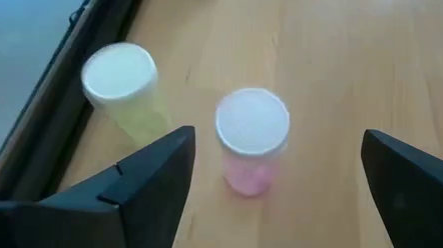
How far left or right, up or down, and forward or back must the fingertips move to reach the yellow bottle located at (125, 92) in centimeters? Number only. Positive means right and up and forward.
[-5.7, 1.2, 1.8]
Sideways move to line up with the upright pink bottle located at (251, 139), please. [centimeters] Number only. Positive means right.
-1.0
